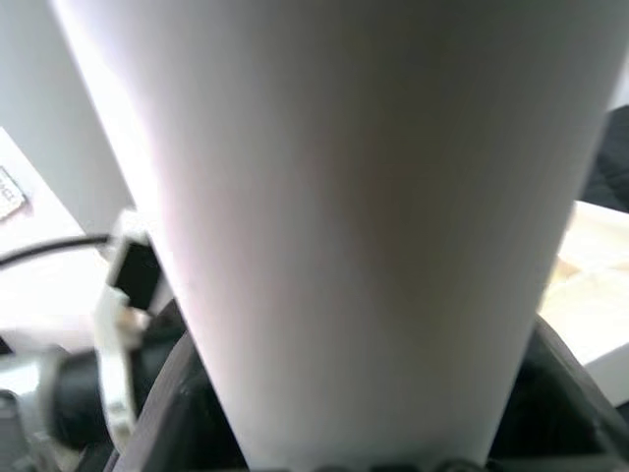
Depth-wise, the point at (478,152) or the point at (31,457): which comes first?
the point at (478,152)

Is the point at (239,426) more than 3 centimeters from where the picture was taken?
yes

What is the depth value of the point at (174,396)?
6.1 centimeters

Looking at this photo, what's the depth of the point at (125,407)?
15.9 centimeters

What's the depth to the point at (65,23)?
4.3 centimeters

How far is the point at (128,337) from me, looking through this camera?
16.5 centimeters

